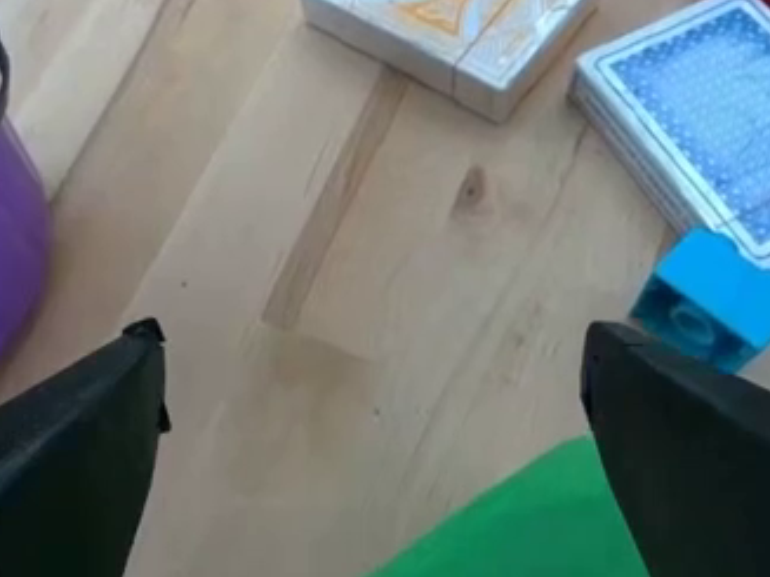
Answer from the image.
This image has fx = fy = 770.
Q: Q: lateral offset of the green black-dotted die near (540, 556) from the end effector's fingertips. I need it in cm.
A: 2.9cm right
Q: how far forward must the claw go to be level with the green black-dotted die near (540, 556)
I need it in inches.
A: roughly 0.3in
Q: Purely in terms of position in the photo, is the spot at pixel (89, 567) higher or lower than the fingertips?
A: lower
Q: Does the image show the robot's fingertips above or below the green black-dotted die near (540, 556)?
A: above
